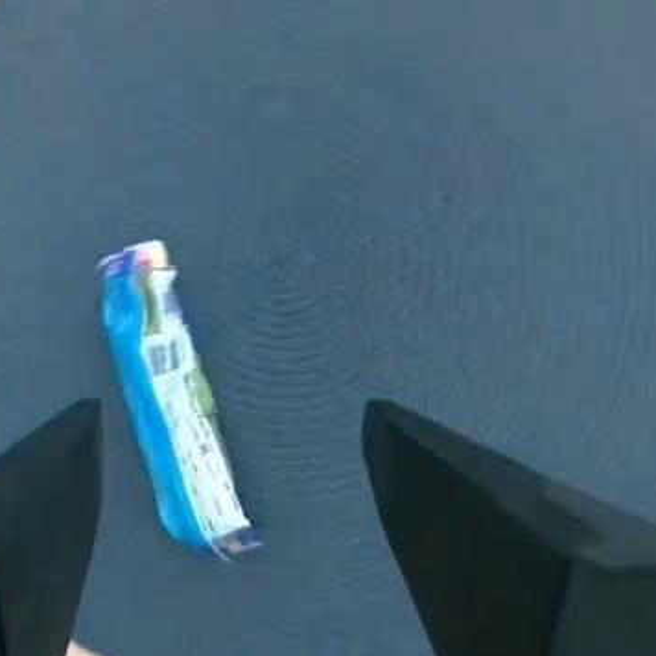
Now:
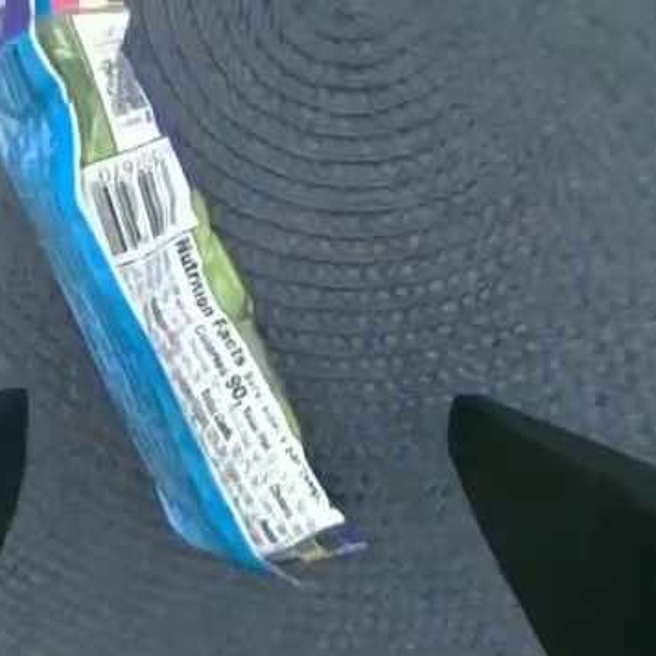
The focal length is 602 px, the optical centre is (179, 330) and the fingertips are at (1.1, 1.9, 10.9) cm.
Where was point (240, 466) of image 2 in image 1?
[200, 487]
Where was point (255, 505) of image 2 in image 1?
[205, 509]
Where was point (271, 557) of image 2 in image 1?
[214, 541]
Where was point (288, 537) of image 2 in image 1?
[220, 528]
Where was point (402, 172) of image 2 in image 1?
[298, 354]
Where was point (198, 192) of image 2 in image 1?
[198, 351]
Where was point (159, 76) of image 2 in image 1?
[186, 295]
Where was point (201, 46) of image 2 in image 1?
[208, 286]
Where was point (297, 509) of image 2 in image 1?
[226, 513]
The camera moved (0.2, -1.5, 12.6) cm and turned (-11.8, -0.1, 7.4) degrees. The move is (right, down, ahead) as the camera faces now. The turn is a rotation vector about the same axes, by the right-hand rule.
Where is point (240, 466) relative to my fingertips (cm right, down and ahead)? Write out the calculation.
Same point in image 1: (200, 487)
Lens distortion: small
With the camera's turn undone = (200, 487) rotated by (11.8, 0.1, -7.4) degrees = (212, 356)
Parallax in y = 356 - 466 = -110 px
Pixels from centre = 356 - 330 = 26 px
Depth = (focal length * move down - pixels from centre * move ahead) / parallax = (602 * (-1.5) - 26 * 12.6) / (-110) = (-903 - 327.6) / (-110) = -1230.6 / (-110) = 11.2 cm
Right of the camera = (x - centre x) * depth / focal length = (240 - 179) * 11.2 / 602 = 1.1 cm
Down from the camera = (y - centre y) * depth / focal length = (466 - 330) * 11.2 / 602 = 2.5 cm
From the fingertips = (right, down, depth) - fingertips = (1.1, 2.5, 11.2) - (1.1, 1.9, 10.9) = (0.0, 0.6, 0.3) cm
Between the fingers? yes
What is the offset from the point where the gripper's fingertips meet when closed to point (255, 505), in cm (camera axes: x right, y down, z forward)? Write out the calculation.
Same point in image 1: (205, 509)
Lens distortion: small
With the camera's turn undone = (205, 509) rotated by (11.8, 0.1, -7.4) degrees = (219, 376)
Parallax in y = 376 - 505 = -129 px
Pixels from centre = 376 - 330 = 46 px
Depth = (focal length * move down - pixels from centre * move ahead) / parallax = (602 * (-1.5) - 46 * 12.6) / (-129) = (-903 - 579.6) / (-129) = -1482.6 / (-129) = 11.5 cm
Right of the camera = (x - centre x) * depth / focal length = (255 - 179) * 11.5 / 602 = 1.5 cm
Down from the camera = (y - centre y) * depth / focal length = (505 - 330) * 11.5 / 602 = 3.3 cm
From the fingertips = (right, down, depth) - fingertips = (1.5, 3.3, 11.5) - (1.1, 1.9, 10.9) = (0.4, 1.4, 0.6) cm
Between the fingers? maybe
